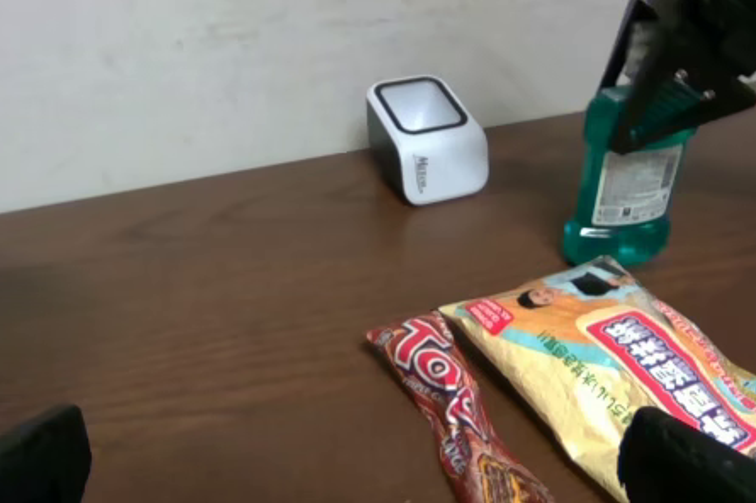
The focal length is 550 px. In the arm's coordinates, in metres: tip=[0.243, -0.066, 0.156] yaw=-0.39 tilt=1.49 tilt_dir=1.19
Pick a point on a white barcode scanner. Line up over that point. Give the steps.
White barcode scanner: pixel (427, 138)
Going straight down, the gripper lands: below the image
Offset right in the image ≈ 0.062 m
Offset up in the image ≈ 0.409 m
Image right, in the arm's axes = (cos(yaw), sin(yaw)) = (cos(-0.39), sin(-0.39)) = (0.925, -0.380)
Image up, in the arm's axes = (-sin(yaw), cos(yaw)) = (0.380, 0.925)
Move = offset right × image right + offset up × image up = 0.062 × (0.925, -0.380) + 0.409 × (0.380, 0.925) = (0.213, 0.355) m
New position = tip + move = (0.243, -0.066) + (0.213, 0.355) = (0.456, 0.289) m
Distance to move = √(0.213² + 0.355²) = 0.414 m
Lined up already (within 0.02 m)? 0.414 ≥ 0.02, so no
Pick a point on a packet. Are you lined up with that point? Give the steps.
Packet: pixel (602, 354)
Going straight down, the gripper lands: below the image
Offset right in the image ≈ 0.123 m
Offset up in the image ≈ 0.150 m
Image right, in the arm's axes = (cos(yaw), sin(yaw)) = (cos(-0.39), sin(-0.39)) = (0.925, -0.380)
Image up, in the arm's axes = (-sin(yaw), cos(yaw)) = (0.380, 0.925)
Move = offset right × image right + offset up × image up = 0.123 × (0.925, -0.380) + 0.150 × (0.380, 0.925) = (0.171, 0.092) m
New position = tip + move = (0.243, -0.066) + (0.171, 0.092) = (0.414, 0.026) m
Distance to move = √(0.171² + 0.092²) = 0.194 m
Lined up (within 0.02 m)? 0.194 ≥ 0.02, so no
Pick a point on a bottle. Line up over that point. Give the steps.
Bottle: pixel (620, 225)
Going straight down, the gripper lands: below the image
Offset right in the image ≈ 0.188 m
Offset up in the image ≈ 0.284 m
Image right, in the arm's axes = (cos(yaw), sin(yaw)) = (cos(-0.39), sin(-0.39)) = (0.925, -0.380)
Image up, in the arm's axes = (-sin(yaw), cos(yaw)) = (0.380, 0.925)
Move = offset right × image right + offset up × image up = 0.188 × (0.925, -0.380) + 0.284 × (0.380, 0.925) = (0.282, 0.191) m
New position = tip + move = (0.243, -0.066) + (0.282, 0.191) = (0.525, 0.125) m
Distance to move = √(0.282² + 0.191²) = 0.341 m
Lined up already (within 0.02 m)? 0.341 ≥ 0.02, so no
